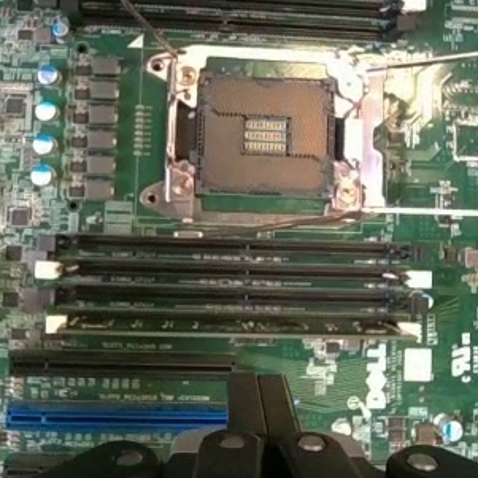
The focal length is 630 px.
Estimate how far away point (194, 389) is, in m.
0.255
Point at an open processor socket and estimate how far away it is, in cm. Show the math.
Location: (259, 134)
Opposite edges: (337, 214), (340, 52)
Size in pixels = sqrt((340 - 337)^2 + (214 - 52)^2) = 162 px
Real size: about 7.0 cm
Distance from the camera = focal length * real size / size in pixels = 630 * 7.0 / 162 = 27.2 cm
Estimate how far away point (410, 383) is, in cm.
26.1
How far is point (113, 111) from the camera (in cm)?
25.8
